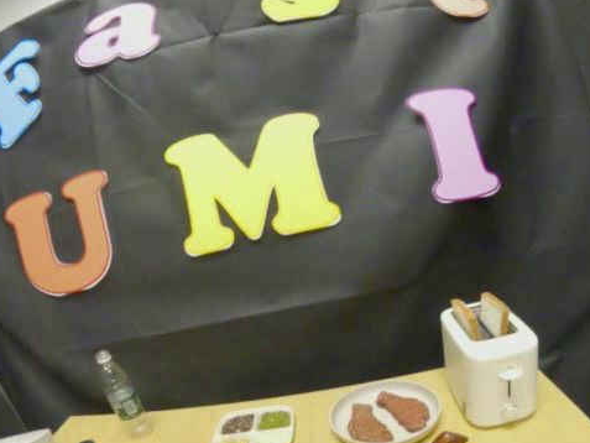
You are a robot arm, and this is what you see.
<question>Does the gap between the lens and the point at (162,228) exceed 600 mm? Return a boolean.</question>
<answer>True</answer>
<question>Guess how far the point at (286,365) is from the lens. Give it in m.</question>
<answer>0.861</answer>
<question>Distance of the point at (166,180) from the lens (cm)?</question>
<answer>90.4</answer>
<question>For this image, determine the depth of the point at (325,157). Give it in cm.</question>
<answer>90.7</answer>
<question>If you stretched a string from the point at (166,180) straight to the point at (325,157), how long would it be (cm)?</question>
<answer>37.0</answer>
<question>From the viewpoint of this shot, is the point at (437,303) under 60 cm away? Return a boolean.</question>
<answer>False</answer>
